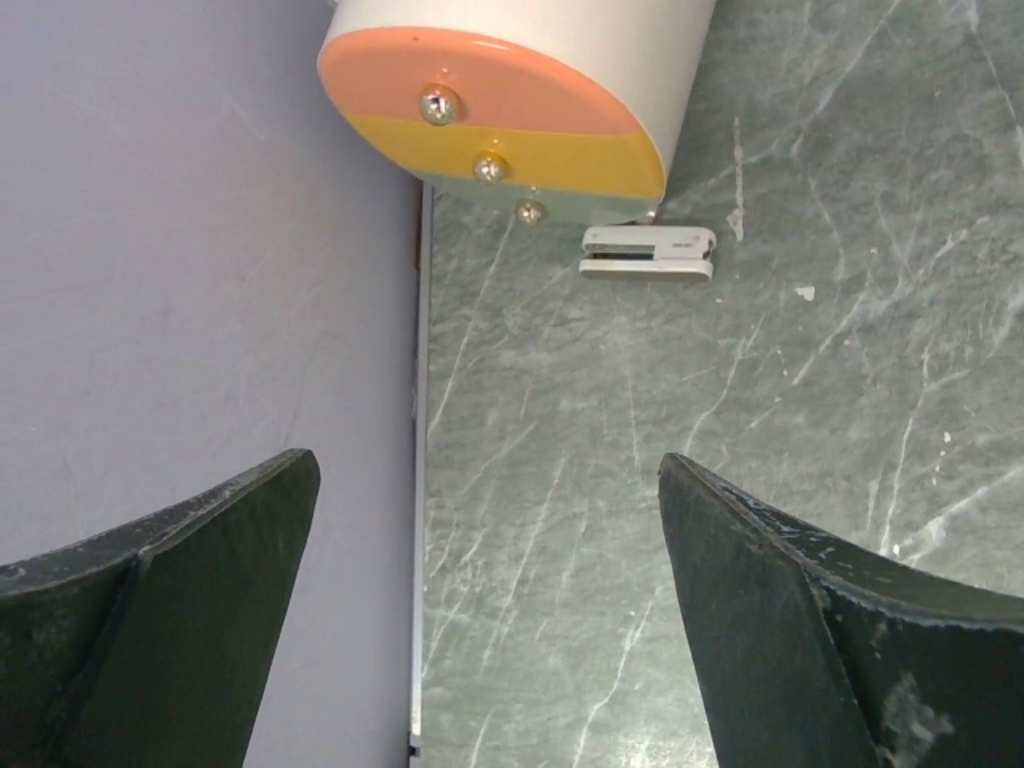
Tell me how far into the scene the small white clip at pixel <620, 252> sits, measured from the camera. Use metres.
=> approx. 0.503 metres
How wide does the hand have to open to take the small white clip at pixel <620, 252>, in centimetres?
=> approx. 4.1 centimetres
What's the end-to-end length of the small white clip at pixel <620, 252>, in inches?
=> approx. 4.0 inches
